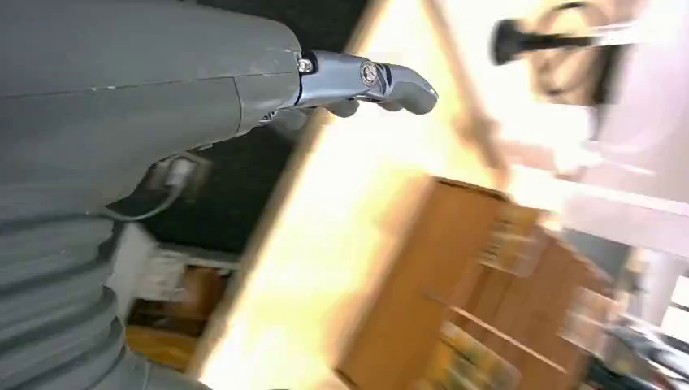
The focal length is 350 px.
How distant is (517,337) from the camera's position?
1.006 feet

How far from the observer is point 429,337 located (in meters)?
0.282

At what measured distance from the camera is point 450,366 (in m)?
0.276

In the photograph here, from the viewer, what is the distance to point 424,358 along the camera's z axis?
277mm
